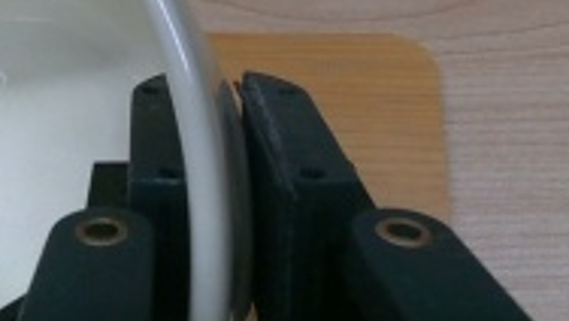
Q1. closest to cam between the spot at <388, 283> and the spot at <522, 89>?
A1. The spot at <388, 283>, it seems.

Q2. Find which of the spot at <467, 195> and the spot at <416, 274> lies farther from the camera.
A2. The spot at <467, 195>, I'd say.

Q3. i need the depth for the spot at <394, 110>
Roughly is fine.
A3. Estimated at 18 cm.

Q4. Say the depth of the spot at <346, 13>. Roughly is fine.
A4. It's about 19 cm away.

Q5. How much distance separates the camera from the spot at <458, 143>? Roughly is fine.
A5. 18 cm.

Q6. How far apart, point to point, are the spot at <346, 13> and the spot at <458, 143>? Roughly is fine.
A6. Roughly 5 cm in a straight line.

